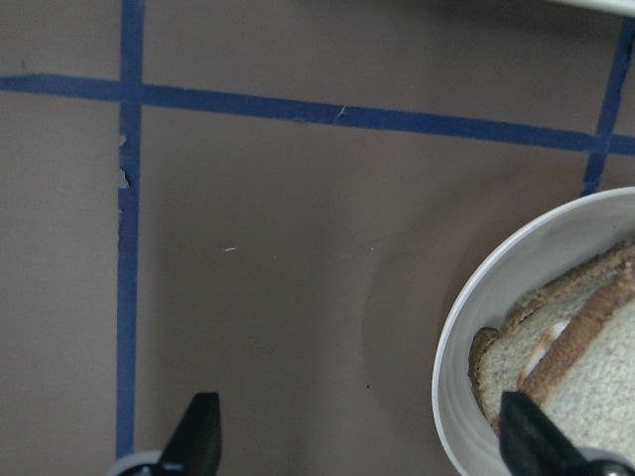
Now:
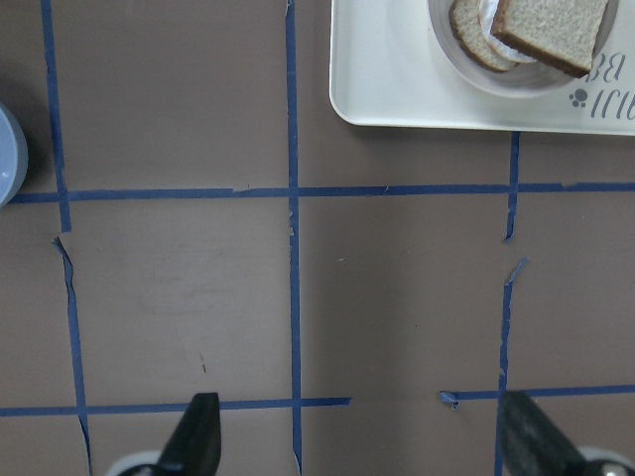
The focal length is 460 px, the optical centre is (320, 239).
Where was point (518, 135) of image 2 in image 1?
[632, 30]
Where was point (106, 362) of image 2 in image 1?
out of view
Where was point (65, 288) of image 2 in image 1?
out of view
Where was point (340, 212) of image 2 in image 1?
[236, 152]
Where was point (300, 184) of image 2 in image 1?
[147, 78]
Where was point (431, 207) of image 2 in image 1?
[430, 164]
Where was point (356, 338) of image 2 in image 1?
[251, 402]
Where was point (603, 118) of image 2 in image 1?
out of view
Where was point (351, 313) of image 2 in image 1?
[244, 357]
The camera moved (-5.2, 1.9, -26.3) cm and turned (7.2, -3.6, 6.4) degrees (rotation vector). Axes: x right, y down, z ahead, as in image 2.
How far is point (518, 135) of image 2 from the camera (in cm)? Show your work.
In image 1: (632, 30)
Lens distortion: small
Corrected for the turn = (632, 30) rotated by (-7.2, 3.6, -6.4) degrees = (636, 55)
Disparity in x = 636 - 518 = 118 px
Pixels from centre = 636 - 320 = 316 px
Depth = (focal length * move right - pixels from centre * move ahead) / disparity = (460 * (-5.2) - 316 * (-26.3)) / 118 = (-2392 - (-8310.8)) / 118 = 5918.8 / 118 = 50.2 cm
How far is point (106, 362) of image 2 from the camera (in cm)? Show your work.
In image 1: out of view, so can't triangulate
Estimated depth: about 50.6 cm
